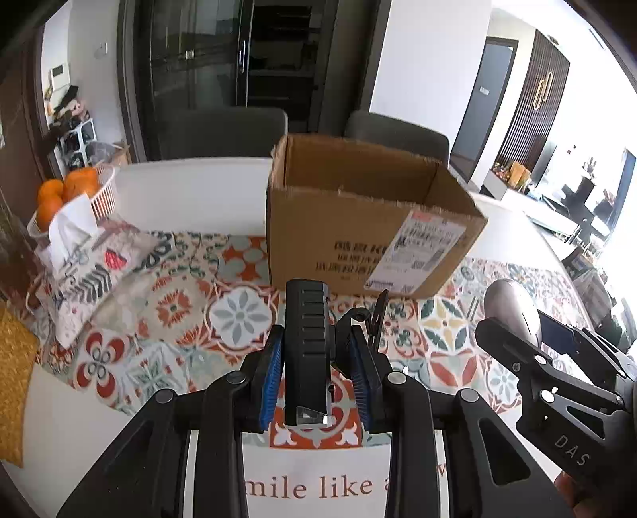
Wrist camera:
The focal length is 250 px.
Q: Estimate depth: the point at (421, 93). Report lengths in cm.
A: 102.3 cm.
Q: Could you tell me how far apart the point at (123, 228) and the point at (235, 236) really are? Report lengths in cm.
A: It's about 18.4 cm.
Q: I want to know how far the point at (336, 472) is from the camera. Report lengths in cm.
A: Maybe 18.1 cm.
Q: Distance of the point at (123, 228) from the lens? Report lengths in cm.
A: 27.9 cm from the camera.
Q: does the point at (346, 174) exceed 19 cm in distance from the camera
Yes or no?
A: yes
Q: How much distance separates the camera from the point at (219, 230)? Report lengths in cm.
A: That's 37.8 cm.
